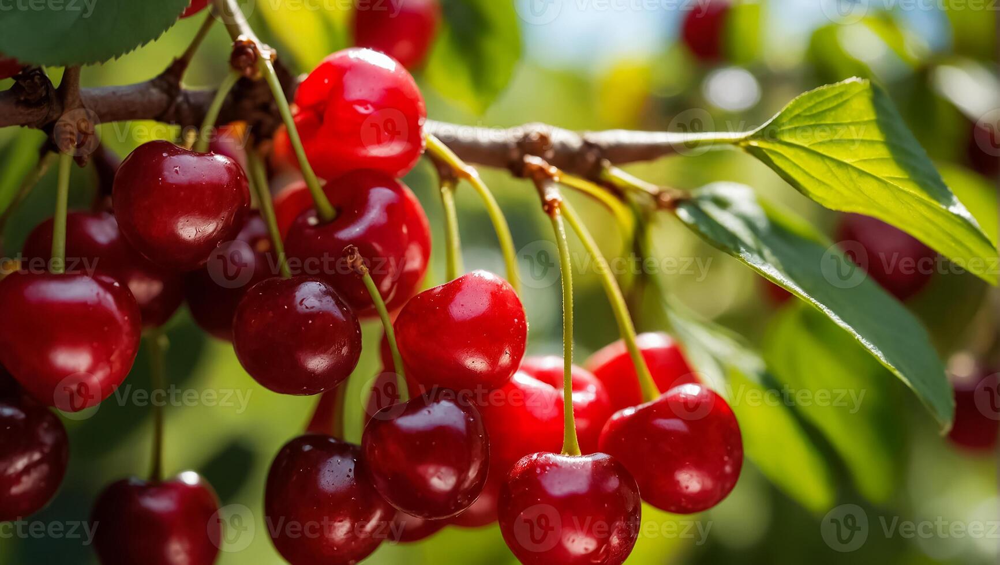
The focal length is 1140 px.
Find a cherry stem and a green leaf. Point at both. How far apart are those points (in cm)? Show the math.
Cherry stem: pixel (486, 199), depth ≈ 17.6 cm
Green leaf: pixel (822, 283), depth ≈ 18.2 cm
Gap across the image ≈ 5.5 cm
Depth gap = 18.2 - 17.6 = 0.6 cm
Distance = sqrt(gap across the image^2 + depth gap^2) = sqrt(5.5^2 + 0.6^2) = 5.5 cm
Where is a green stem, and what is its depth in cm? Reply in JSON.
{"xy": [616, 303], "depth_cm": 17.8}
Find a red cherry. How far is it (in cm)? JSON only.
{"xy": [111, 262], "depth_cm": 17.0}
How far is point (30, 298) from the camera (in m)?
0.15
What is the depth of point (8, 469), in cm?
16.2
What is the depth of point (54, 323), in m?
0.15
